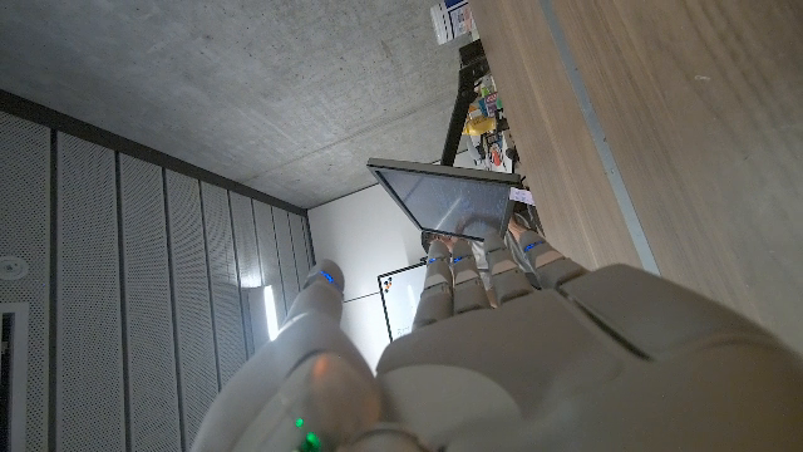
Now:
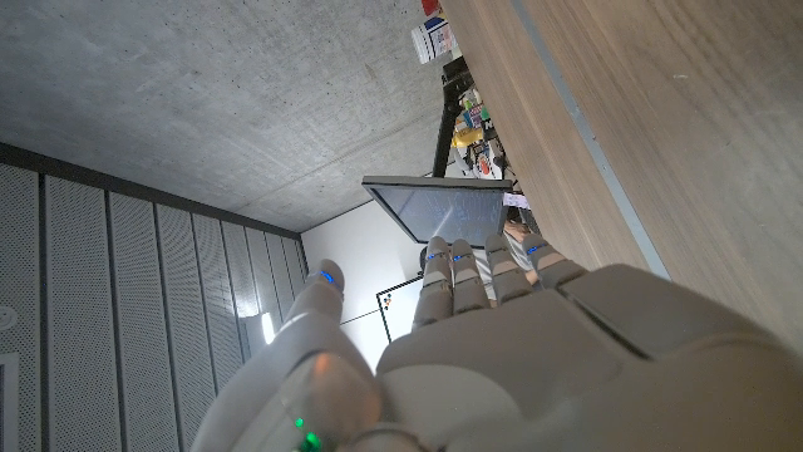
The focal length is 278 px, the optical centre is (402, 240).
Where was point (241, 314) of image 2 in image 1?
[244, 289]
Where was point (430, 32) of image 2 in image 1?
[450, 10]
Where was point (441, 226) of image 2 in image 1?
[446, 216]
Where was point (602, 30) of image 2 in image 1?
[623, 19]
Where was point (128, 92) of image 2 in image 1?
[139, 52]
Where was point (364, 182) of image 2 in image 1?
[370, 165]
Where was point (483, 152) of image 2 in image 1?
[496, 142]
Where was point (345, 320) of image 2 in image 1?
[347, 301]
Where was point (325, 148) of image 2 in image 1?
[336, 126]
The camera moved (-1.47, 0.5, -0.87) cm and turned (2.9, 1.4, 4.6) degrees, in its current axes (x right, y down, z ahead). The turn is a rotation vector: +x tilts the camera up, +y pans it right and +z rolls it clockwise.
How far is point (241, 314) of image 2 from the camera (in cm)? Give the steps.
Same point in image 1: (244, 289)
Lens distortion: small
Corrected for the turn = (244, 289) rotated by (-2.9, -1.4, -4.6) degrees = (238, 318)
Parallax in y = 318 - 314 = 4 px, too small to triangulate
Depth by eye: about 173.1 cm
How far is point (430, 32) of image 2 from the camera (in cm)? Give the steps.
Same point in image 1: (450, 10)
Lens distortion: small, but non-square pixels can throw off triangulation
Depth by eye: about 92.4 cm
